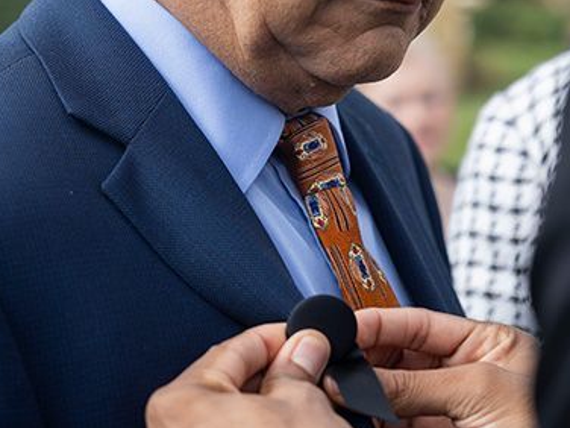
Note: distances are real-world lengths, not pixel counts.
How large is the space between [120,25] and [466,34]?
13.0 meters

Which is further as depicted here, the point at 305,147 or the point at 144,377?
the point at 305,147

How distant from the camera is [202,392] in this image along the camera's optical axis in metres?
1.46

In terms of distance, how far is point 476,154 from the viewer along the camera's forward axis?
280 centimetres

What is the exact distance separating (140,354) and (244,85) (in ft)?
1.18

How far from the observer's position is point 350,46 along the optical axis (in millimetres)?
1741

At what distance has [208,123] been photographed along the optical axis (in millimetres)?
1785

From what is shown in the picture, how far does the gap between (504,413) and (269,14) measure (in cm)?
46

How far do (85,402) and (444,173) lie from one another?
3.43m

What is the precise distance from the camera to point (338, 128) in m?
2.05

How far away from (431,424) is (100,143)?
45 cm

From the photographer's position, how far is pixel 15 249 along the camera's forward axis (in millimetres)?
1562

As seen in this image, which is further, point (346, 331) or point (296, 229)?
point (296, 229)

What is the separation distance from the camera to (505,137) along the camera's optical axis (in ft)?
9.08

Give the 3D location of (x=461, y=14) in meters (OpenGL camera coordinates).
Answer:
(1.46, 1.66, -14.00)

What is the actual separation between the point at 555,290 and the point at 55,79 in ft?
2.92

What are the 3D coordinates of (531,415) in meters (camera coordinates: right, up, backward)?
(0.24, -0.19, -1.65)

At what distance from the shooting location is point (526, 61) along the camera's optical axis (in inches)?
576

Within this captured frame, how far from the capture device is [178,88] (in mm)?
1780

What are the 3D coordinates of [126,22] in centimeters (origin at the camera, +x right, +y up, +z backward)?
(-17, 21, -178)
